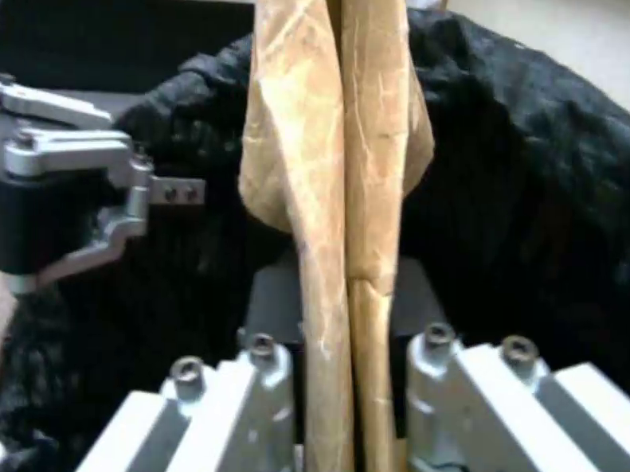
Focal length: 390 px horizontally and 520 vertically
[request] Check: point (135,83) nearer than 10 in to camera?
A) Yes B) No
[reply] B
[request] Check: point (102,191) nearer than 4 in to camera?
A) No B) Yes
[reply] A
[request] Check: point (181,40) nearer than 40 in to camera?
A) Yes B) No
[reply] A
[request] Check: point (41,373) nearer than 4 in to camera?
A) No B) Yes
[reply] A
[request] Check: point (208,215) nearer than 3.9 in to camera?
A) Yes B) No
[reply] B
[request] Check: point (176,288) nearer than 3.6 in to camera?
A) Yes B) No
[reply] B
